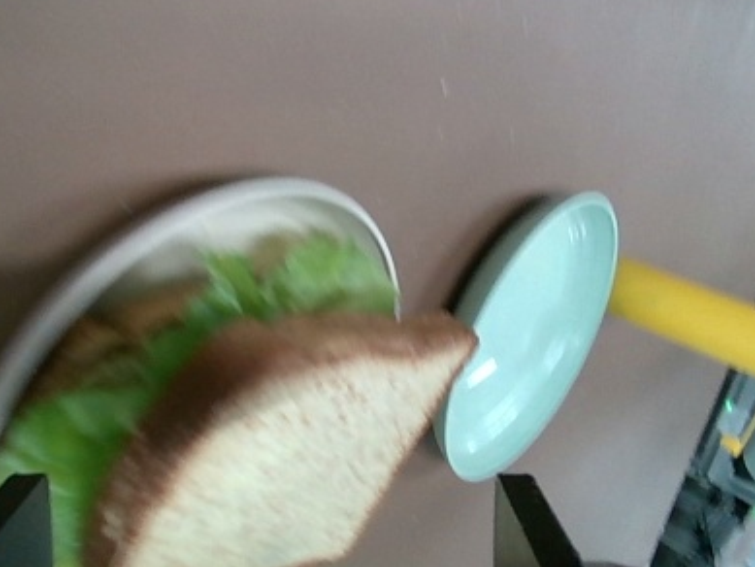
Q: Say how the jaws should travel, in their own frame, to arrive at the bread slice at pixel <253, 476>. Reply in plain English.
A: You'd move 1.0 cm to the left, 2.1 cm down and 5.2 cm forward.
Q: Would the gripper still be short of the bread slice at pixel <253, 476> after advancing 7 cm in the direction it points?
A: no
